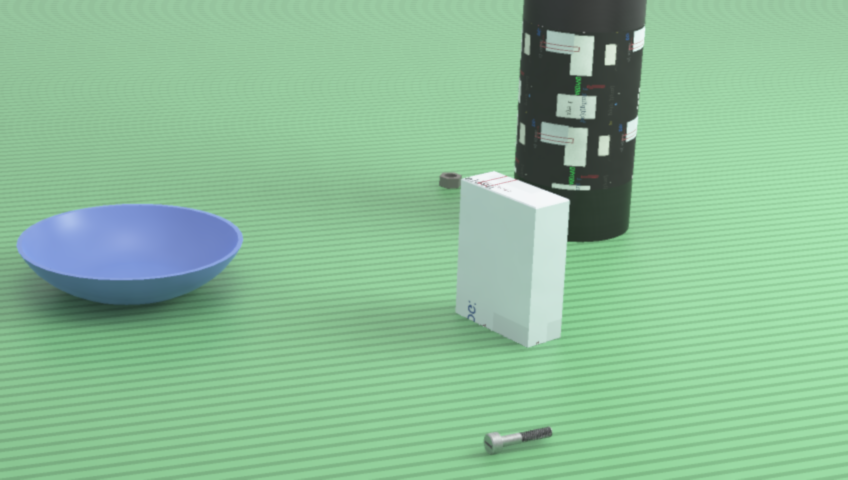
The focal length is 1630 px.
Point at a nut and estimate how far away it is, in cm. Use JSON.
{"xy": [450, 180], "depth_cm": 128.9}
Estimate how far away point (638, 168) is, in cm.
135.9
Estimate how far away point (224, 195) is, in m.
1.258
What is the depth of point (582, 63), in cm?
113.8
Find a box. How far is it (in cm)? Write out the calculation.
Position in the image: (511, 258)
Endpoints: (506, 337), (516, 180)
Size in pixels = sqrt((516 - 506)^2 + (337 - 180)^2) = 157 px
True size ≈ 9.7 cm
Distance from the camera = focal length * true size / size in pixels = 1630 * 9.7 / 157 = 100.7 cm
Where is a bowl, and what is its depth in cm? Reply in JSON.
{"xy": [130, 251], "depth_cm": 111.5}
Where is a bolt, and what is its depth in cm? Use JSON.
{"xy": [499, 441], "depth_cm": 86.0}
